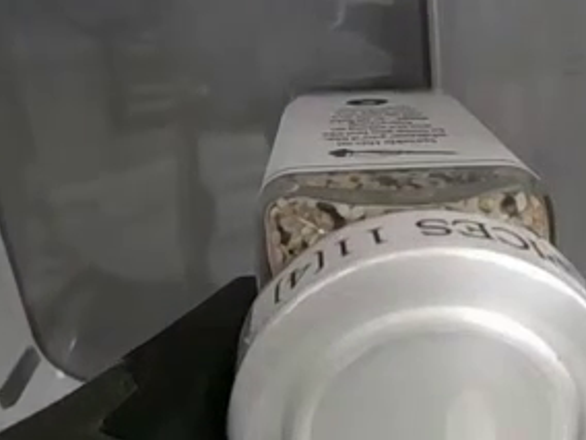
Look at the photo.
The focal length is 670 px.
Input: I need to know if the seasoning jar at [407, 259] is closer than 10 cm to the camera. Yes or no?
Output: yes
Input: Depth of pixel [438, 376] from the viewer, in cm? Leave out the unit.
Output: 7.3
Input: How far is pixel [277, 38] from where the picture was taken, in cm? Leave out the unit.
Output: 16.9
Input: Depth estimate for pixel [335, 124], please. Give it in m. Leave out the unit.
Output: 0.131
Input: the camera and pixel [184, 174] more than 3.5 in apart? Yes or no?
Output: yes
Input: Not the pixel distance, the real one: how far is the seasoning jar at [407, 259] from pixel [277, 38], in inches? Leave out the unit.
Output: 4.4
